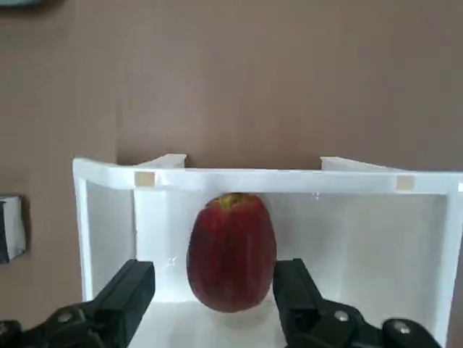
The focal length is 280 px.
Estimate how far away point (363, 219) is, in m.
0.24
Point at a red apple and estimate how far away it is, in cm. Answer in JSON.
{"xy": [232, 248], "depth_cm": 18.7}
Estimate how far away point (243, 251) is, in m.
0.19
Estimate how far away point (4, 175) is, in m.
0.24
